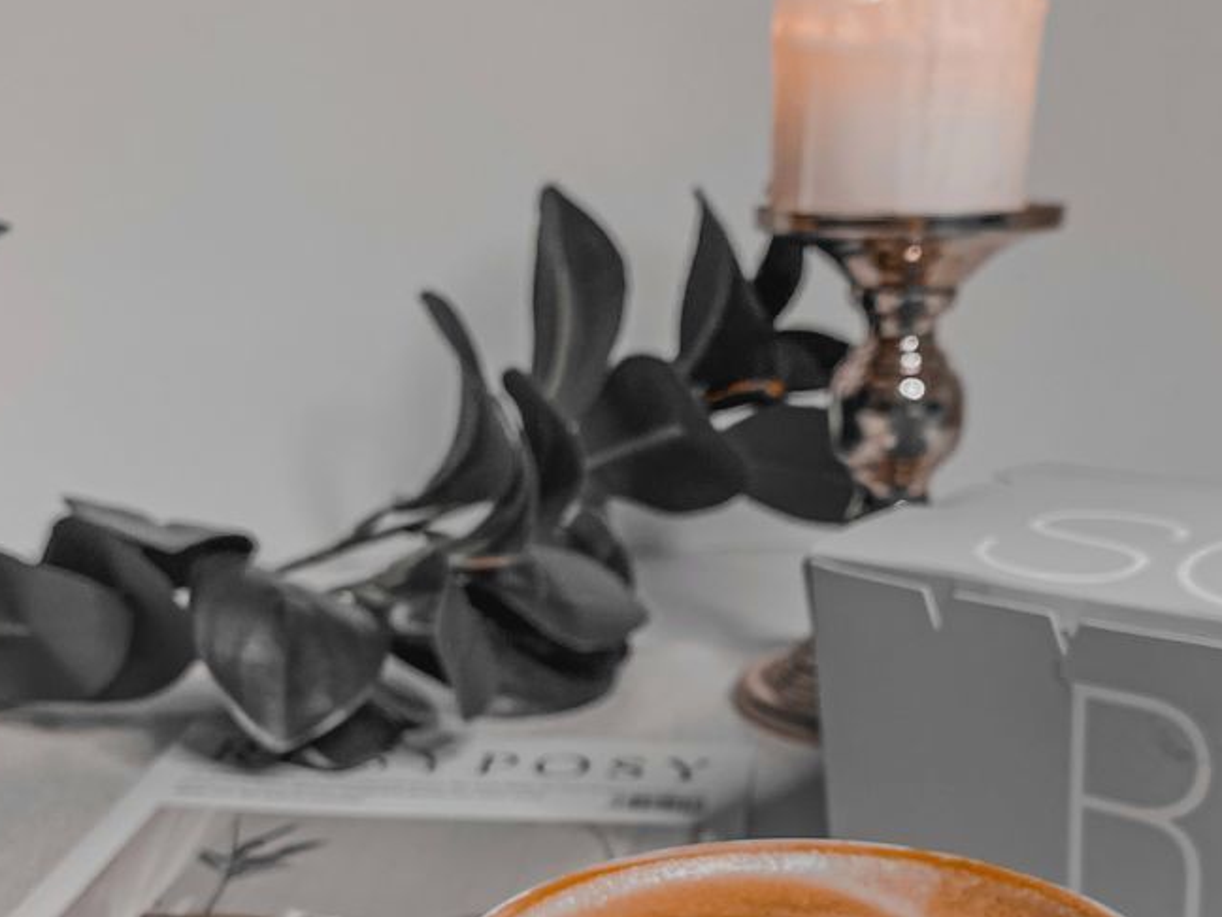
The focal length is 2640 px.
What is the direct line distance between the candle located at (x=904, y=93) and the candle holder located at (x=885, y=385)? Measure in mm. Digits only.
84
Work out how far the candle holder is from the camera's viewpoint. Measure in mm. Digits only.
693
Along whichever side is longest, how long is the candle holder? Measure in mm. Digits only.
141
